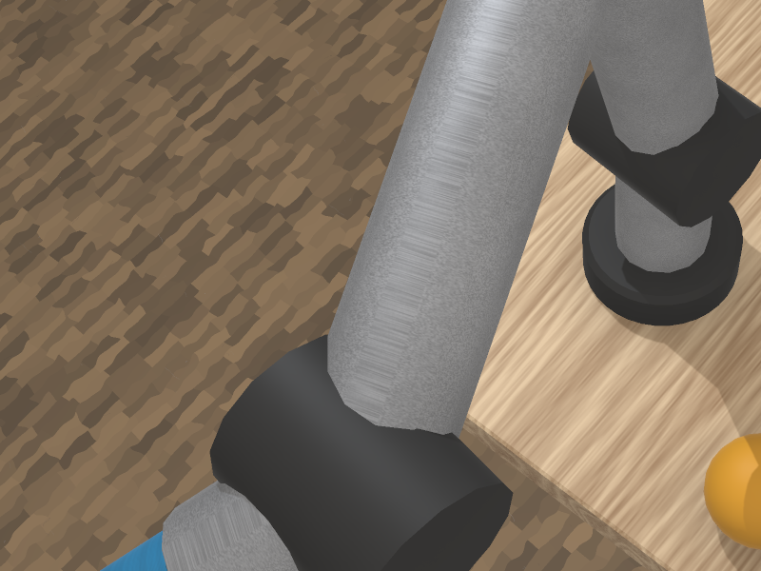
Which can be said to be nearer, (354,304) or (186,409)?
(354,304)

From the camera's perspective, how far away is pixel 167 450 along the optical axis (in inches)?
68.05

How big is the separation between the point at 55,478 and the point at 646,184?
4.098ft

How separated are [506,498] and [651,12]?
226 mm

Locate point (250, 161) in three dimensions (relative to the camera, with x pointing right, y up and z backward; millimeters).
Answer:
(-200, 191, -1951)

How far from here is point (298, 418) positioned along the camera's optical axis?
0.43 meters

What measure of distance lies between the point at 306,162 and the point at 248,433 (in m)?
1.51

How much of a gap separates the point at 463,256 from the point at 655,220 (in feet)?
1.05

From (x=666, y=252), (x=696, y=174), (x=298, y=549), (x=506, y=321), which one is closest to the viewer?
(x=298, y=549)

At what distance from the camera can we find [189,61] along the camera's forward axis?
6.798ft

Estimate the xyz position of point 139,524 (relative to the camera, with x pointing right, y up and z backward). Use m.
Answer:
(-0.319, -0.317, -1.681)

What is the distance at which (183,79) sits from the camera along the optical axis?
2055 mm

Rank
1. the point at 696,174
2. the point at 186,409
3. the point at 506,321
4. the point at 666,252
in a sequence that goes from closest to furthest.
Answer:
1. the point at 696,174
2. the point at 666,252
3. the point at 506,321
4. the point at 186,409

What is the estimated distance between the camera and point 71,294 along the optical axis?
1880 millimetres

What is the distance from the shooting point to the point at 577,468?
0.76 metres

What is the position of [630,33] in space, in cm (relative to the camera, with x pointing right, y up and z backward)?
(11.0, 11.0, -55.7)

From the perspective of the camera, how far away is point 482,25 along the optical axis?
0.44 m

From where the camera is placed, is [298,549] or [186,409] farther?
[186,409]

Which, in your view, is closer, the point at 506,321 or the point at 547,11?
the point at 547,11

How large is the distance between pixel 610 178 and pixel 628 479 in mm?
215

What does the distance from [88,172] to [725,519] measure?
4.863 feet

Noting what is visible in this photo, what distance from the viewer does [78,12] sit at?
216.6 centimetres

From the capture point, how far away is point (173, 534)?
46.1 cm
